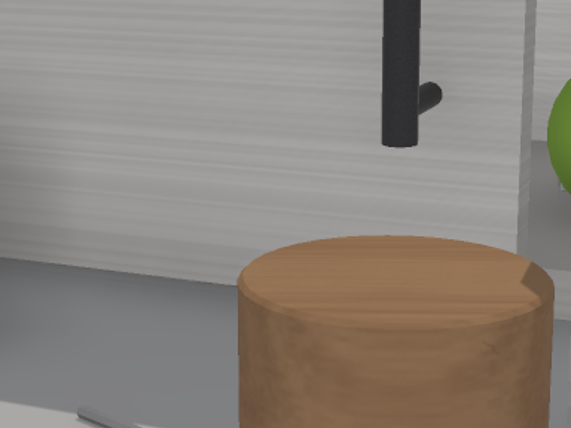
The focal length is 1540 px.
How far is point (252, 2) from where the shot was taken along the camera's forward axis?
504 mm

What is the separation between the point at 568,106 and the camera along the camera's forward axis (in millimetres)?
547

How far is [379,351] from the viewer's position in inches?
10.23

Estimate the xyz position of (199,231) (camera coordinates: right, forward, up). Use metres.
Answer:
(-0.029, 0.531, -0.006)

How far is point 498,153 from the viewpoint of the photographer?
1.590 feet

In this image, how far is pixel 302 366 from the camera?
0.266 metres

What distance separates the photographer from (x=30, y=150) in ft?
1.806

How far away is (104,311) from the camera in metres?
0.513

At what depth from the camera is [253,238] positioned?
1.720 feet

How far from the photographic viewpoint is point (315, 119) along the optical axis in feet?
1.658

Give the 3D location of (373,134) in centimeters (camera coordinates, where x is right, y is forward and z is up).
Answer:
(2.8, 49.9, 2.6)
